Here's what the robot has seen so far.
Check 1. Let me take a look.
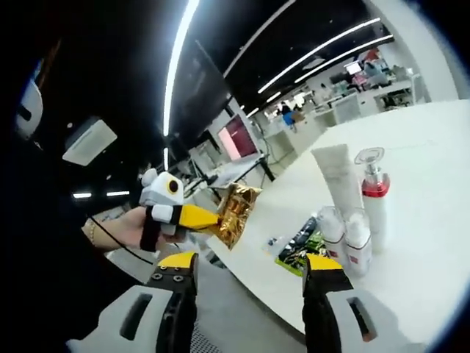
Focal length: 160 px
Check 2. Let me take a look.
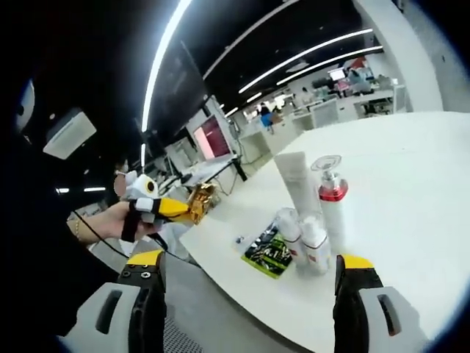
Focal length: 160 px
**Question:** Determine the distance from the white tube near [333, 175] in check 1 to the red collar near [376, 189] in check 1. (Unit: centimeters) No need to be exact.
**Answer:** 6cm

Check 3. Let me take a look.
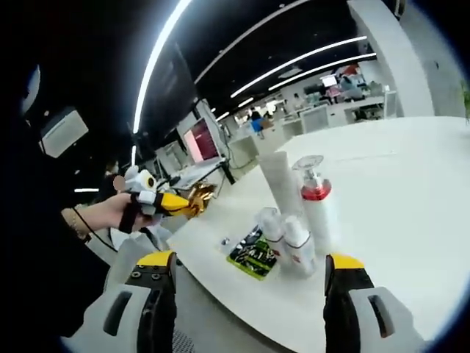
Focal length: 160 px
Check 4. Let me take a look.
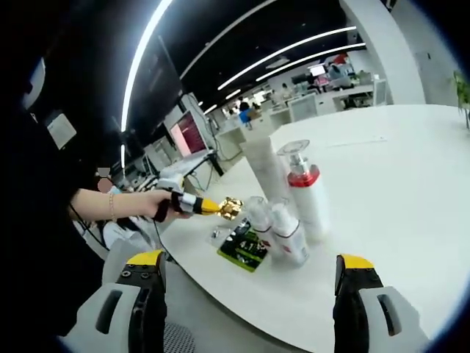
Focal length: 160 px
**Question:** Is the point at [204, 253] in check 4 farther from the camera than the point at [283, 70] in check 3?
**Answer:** no

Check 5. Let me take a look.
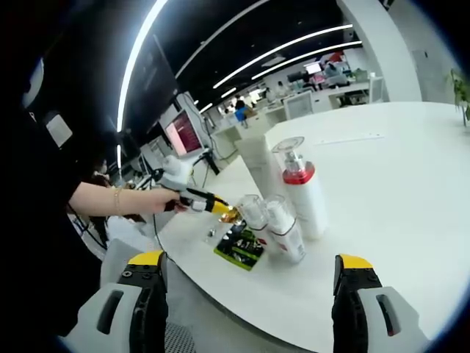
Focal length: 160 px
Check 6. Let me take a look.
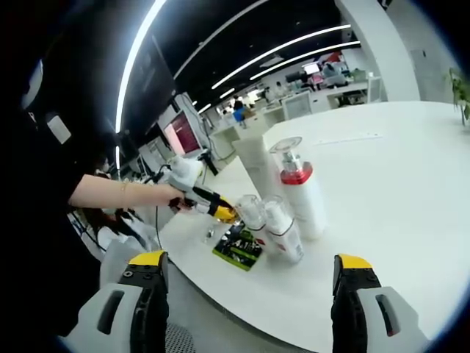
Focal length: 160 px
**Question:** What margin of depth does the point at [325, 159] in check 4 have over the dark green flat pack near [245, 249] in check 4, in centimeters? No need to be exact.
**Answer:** 15cm

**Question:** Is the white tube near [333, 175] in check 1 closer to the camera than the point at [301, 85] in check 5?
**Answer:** yes

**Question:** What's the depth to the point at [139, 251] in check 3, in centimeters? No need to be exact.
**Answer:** 27cm

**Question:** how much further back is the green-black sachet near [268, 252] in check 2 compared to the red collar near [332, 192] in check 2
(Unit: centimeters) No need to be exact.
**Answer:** 13cm

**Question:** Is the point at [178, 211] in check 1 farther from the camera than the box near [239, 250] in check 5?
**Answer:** no

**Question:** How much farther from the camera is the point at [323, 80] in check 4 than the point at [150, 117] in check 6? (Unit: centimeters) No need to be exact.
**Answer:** 278cm

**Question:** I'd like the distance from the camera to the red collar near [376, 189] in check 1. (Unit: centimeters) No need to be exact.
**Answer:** 13cm

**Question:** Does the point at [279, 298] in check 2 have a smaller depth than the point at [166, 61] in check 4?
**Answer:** yes

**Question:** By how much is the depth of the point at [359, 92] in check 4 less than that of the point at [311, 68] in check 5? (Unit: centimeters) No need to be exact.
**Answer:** 210cm

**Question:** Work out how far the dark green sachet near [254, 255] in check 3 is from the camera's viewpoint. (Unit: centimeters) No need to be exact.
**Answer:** 30cm

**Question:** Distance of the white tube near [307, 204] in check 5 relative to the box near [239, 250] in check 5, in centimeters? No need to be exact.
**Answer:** 17cm

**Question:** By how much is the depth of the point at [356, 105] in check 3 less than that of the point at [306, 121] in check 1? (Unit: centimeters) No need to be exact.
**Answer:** 78cm

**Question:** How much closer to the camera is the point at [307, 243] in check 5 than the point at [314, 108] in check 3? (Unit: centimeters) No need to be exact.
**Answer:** 137cm

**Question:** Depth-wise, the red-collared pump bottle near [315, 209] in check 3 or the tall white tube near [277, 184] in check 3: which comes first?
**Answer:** the red-collared pump bottle

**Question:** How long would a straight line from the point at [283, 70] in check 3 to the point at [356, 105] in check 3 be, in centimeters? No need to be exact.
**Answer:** 353cm

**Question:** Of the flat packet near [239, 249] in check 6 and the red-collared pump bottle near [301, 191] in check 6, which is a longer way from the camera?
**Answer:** the flat packet

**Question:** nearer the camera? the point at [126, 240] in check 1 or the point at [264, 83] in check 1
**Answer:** the point at [126, 240] in check 1

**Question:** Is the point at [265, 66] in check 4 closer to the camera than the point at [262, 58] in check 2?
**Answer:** no

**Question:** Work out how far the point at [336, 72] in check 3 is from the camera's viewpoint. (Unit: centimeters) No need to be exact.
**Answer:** 350cm

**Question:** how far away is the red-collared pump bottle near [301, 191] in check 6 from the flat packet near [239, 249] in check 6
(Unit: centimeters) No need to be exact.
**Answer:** 18cm

